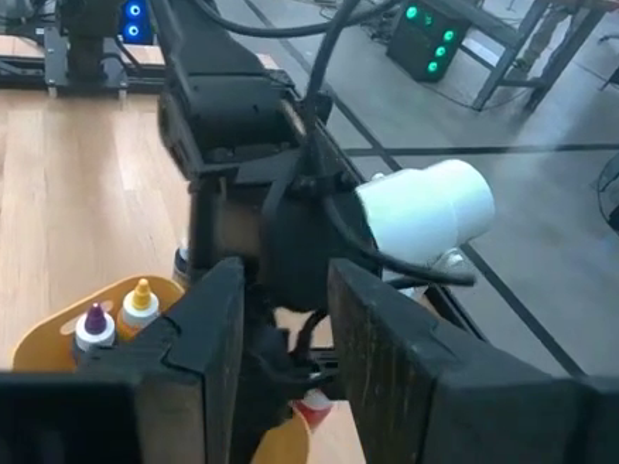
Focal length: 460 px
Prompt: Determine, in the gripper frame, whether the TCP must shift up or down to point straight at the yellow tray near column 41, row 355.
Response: Shift down.

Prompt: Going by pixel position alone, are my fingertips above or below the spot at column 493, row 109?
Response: In the 2D image, the fingertips are below the spot at column 493, row 109.

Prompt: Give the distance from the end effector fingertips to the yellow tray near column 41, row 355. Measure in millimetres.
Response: About 313 millimetres from the yellow tray near column 41, row 355.

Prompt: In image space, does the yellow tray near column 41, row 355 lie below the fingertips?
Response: Yes.

